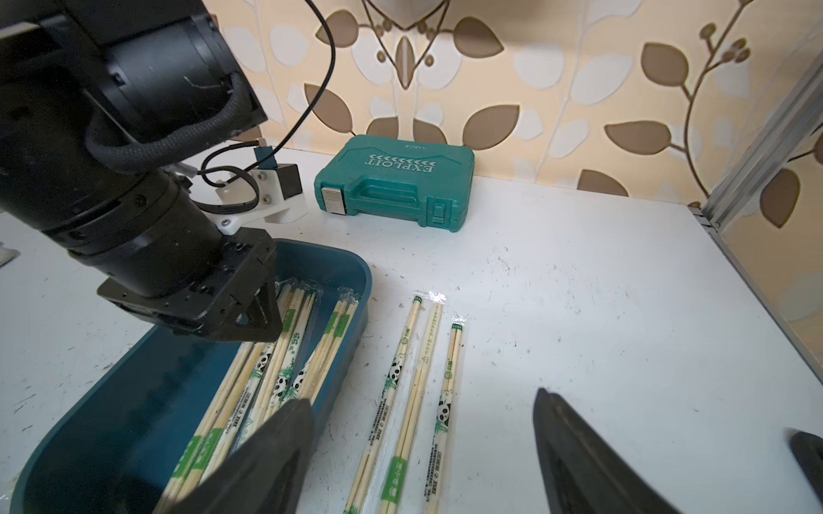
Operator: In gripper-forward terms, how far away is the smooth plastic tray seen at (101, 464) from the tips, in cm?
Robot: 6.2 cm.
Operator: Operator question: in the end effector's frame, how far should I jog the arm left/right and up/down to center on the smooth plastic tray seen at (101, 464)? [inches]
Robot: Left by 9.4 in, down by 5.6 in.
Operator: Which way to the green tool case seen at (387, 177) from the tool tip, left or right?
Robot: Left.
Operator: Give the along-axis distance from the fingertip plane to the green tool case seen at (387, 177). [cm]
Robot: 41.0 cm.
